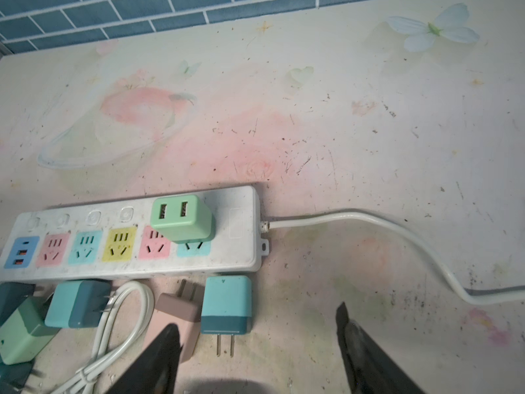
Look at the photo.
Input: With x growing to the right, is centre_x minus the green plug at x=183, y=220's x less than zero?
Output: No.
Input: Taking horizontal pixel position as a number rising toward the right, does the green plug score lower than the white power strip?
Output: No.
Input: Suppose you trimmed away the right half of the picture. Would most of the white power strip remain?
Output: Yes.
